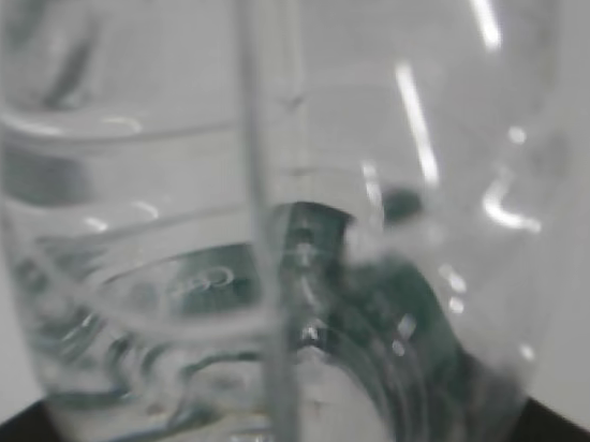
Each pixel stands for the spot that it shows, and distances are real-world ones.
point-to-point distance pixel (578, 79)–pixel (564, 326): 0.136 metres.
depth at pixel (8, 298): 0.324 metres.
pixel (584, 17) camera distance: 0.292 metres.
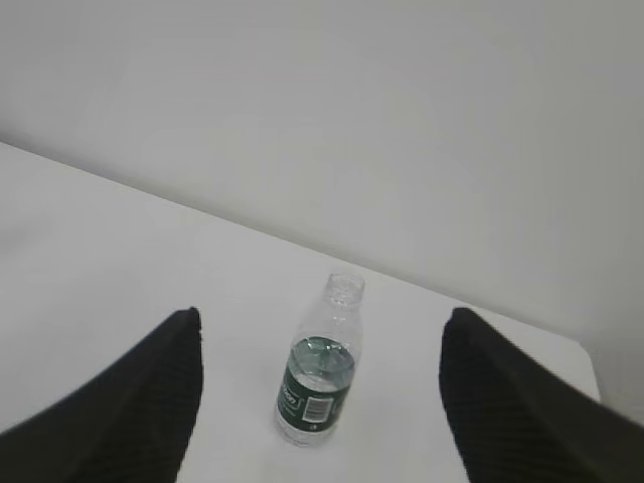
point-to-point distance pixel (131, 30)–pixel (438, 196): 0.452 metres.
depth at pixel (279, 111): 0.640 metres.
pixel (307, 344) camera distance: 0.398 metres.
